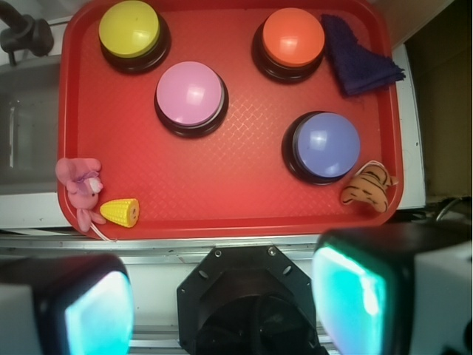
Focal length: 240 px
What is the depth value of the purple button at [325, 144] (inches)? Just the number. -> 10.4
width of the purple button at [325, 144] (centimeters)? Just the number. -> 7.5
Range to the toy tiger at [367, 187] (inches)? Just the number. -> 10.5
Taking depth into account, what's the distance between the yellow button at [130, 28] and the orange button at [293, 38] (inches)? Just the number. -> 7.3
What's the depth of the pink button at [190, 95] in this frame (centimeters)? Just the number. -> 26.4
